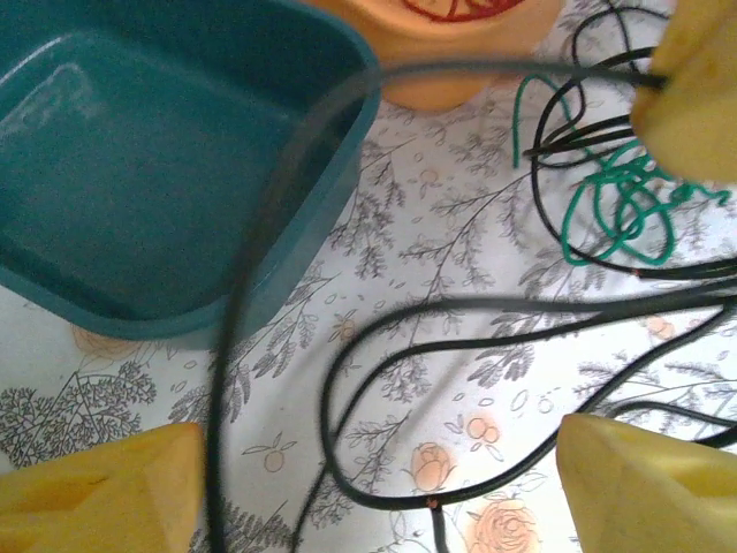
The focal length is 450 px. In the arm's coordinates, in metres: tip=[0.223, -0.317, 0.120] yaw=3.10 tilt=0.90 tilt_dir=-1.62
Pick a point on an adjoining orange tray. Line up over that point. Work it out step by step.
Adjoining orange tray: pixel (403, 35)
Spot straight below the gripper: (377, 466)
Error right in the picture ≈ 0.013 m
Error up in the picture ≈ 0.175 m
Picture right, in the arm's axes = (cos(yaw), sin(yaw)) = (cos(3.10), sin(3.10)) = (-0.999, 0.042)
Picture up, in the arm's axes = (-sin(yaw), cos(yaw)) = (-0.042, -0.999)
Move = error right × picture right + error up × picture up = 0.013 × (-0.999, 0.042) + 0.175 × (-0.042, -0.999) = (-0.020, -0.174) m
New position = tip + move = (0.223, -0.317) + (-0.020, -0.174) = (0.203, -0.491) m
Length of the move = √((-0.020)² + (-0.174)²) = 0.175 m
Lined up before moving (within 0.02 m)? 0.175 ≥ 0.02, so no
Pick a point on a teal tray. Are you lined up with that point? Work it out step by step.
Teal tray: pixel (150, 114)
Spot straight below the gripper: (377, 466)
Error right in the picture ≈ -0.129 m
Error up in the picture ≈ 0.186 m
Picture right, in the arm's axes = (cos(yaw), sin(yaw)) = (cos(3.10), sin(3.10)) = (-0.999, 0.042)
Picture up, in the arm's axes = (-sin(yaw), cos(yaw)) = (-0.042, -0.999)
Move = error right × picture right + error up × picture up = -0.129 × (-0.999, 0.042) + 0.186 × (-0.042, -0.999) = (0.121, -0.191) m
New position = tip + move = (0.223, -0.317) + (0.121, -0.191) = (0.344, -0.508) m
Length of the move = √(0.121² + (-0.191)²) = 0.226 m
Lined up (within 0.02 m)? 0.226 ≥ 0.02, so no
